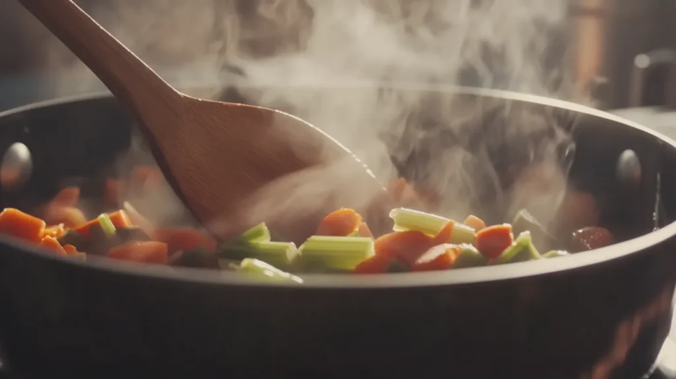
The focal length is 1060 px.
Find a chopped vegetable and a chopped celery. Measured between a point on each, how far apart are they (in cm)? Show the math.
Chopped vegetable: at (263, 253), depth ≈ 36.0 cm
Chopped celery: at (430, 225), depth ≈ 37.6 cm
Gap across the image ≈ 5.9 cm
Depth gap = 37.6 − 36.0 = 1.6 cm
Straight-line distance = √(gap across the image² + depth gap²) = √(5.9² + 1.6²) = 6.1 cm
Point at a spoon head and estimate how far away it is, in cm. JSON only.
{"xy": [260, 170], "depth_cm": 41.6}
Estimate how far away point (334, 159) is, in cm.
42.8
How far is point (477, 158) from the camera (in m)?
0.458
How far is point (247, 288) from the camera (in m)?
0.271
